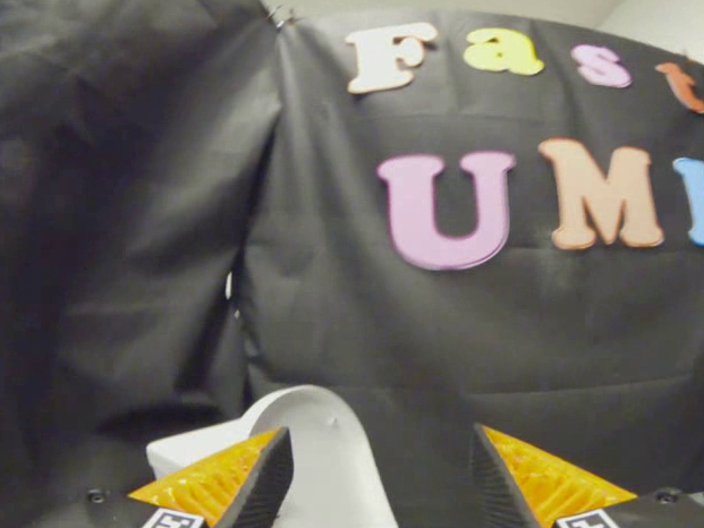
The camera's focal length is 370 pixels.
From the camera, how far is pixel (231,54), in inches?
31.8 inches

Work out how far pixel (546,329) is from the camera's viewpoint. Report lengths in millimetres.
711 millimetres

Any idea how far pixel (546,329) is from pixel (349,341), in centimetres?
43.9 centimetres

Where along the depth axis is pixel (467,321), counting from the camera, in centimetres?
75.6 centimetres

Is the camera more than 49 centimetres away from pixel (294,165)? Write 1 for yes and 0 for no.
1

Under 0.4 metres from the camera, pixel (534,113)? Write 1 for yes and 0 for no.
0

